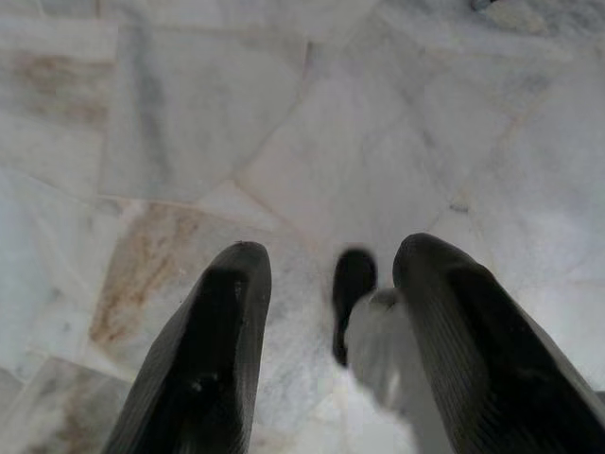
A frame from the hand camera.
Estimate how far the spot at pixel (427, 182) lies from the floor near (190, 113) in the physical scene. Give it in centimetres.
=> 42.9 cm.
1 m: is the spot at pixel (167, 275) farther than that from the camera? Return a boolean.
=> False
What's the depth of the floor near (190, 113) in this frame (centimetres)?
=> 67.2 cm.
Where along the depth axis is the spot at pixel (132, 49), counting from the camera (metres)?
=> 0.685 m.
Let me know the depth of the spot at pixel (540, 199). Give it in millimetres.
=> 644 mm.
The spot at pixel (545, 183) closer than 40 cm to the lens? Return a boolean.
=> False
